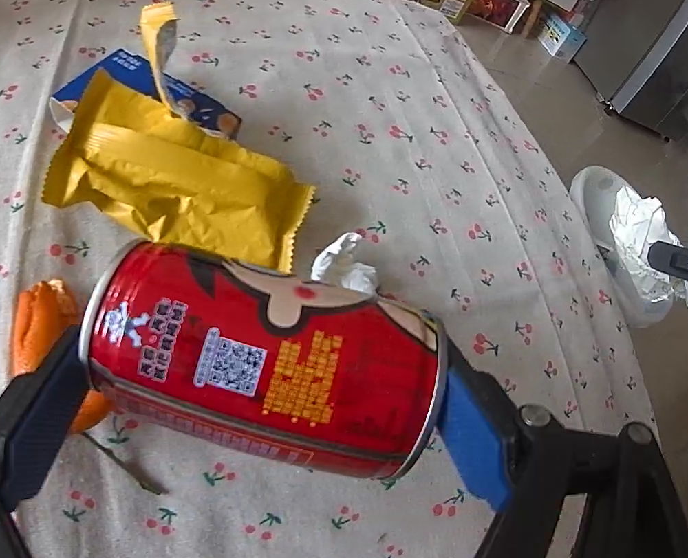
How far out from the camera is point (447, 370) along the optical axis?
10.4 cm

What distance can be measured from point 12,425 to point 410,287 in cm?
19.3

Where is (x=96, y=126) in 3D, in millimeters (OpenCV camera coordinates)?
(-110, -68, 158)

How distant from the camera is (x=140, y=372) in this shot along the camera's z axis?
8.4 cm

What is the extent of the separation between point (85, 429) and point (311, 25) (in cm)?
32.5

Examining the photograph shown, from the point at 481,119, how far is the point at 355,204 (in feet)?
0.547

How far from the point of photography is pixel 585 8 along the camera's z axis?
4.107ft

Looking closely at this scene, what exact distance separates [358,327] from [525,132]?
34.7 cm

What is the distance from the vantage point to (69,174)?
15.2 centimetres

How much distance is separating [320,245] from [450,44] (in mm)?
304

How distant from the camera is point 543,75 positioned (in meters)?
1.255

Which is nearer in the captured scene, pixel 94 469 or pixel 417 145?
pixel 94 469

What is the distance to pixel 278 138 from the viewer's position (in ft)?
0.777

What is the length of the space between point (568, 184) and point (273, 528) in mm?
1067

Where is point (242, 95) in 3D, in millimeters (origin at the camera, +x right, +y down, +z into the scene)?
(-61, -114, 241)

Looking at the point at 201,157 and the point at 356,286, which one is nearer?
the point at 201,157

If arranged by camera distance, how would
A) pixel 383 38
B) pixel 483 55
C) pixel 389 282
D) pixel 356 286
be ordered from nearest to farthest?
pixel 356 286 → pixel 389 282 → pixel 383 38 → pixel 483 55

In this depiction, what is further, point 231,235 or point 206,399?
point 231,235

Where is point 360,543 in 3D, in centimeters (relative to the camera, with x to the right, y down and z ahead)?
(1.4, 11.7, 16.0)

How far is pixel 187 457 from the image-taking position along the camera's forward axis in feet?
0.494

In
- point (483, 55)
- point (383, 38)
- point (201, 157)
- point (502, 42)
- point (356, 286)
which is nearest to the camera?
point (201, 157)

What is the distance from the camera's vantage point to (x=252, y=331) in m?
0.091

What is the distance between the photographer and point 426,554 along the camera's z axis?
0.548 feet
